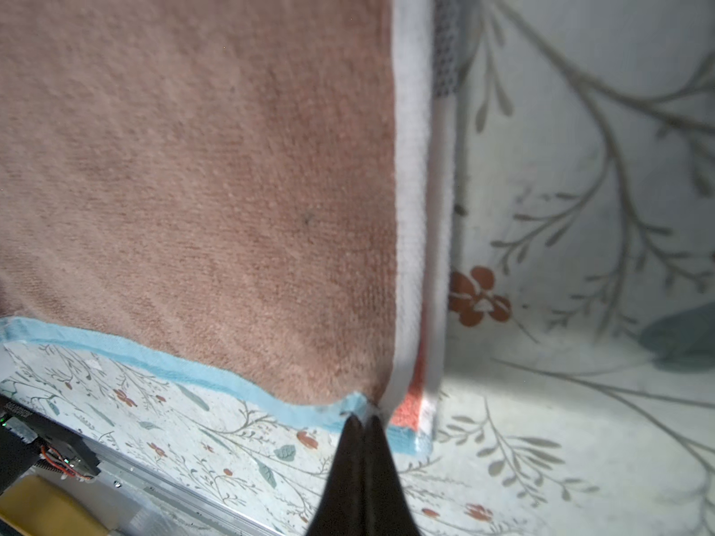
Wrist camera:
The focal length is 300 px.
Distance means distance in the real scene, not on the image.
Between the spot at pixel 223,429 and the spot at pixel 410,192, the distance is 180 millimeters.
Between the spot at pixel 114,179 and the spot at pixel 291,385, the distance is 87 millimeters.
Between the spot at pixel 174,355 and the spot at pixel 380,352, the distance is 104 millimeters.
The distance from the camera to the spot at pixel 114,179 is 90 millimeters.
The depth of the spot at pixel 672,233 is 56 millimeters.
